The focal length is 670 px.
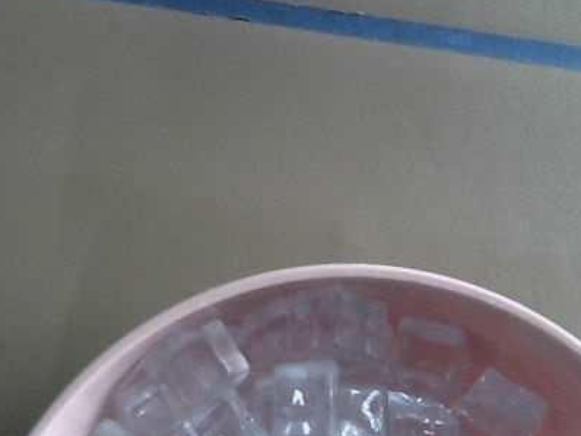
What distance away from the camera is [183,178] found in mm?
279

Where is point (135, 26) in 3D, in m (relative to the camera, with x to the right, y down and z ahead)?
(-0.066, -0.081, 0.279)

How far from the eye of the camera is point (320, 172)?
28.2 cm

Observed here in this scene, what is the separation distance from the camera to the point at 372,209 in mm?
284

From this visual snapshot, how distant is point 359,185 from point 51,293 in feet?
0.445

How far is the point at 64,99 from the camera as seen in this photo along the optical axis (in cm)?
27.7

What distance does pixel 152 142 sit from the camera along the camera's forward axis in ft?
0.914

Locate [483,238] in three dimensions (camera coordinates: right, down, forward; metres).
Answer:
(0.080, 0.008, 0.286)

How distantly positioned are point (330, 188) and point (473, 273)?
0.224 feet

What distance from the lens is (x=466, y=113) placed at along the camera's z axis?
0.286 m

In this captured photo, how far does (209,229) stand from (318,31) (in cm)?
9.5

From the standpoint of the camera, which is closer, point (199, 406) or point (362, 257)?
point (199, 406)

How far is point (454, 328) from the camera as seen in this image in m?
0.231

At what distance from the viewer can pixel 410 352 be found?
23.0cm

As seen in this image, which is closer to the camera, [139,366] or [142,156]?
[139,366]

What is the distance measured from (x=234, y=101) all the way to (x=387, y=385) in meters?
0.129

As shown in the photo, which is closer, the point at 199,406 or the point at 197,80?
the point at 199,406

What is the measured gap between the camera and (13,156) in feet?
0.903

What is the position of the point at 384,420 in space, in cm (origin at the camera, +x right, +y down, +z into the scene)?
(3.1, 6.7, 22.9)

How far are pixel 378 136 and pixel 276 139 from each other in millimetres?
43

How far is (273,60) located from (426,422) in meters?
0.153
